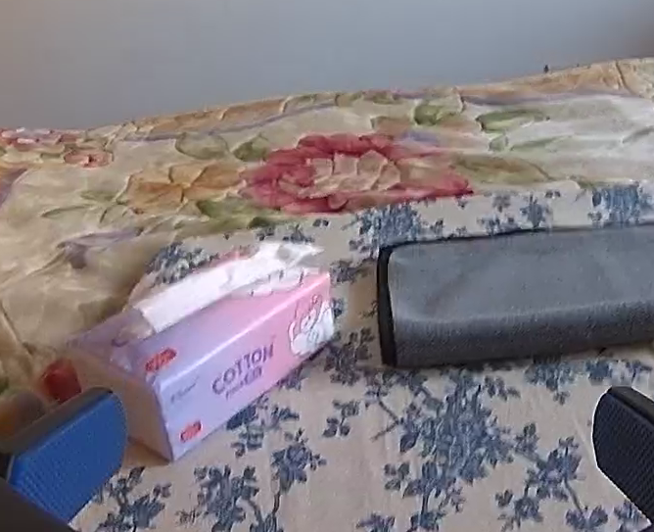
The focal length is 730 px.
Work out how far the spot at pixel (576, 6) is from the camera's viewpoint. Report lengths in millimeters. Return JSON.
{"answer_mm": 1708}
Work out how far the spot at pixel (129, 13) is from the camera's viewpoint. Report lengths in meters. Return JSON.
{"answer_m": 1.728}
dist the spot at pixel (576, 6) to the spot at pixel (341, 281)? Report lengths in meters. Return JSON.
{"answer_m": 1.450}
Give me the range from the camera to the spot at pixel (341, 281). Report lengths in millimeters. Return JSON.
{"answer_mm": 586}
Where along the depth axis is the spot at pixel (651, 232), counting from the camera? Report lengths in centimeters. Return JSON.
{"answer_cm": 58.4}
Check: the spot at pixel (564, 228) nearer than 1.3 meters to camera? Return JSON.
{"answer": true}
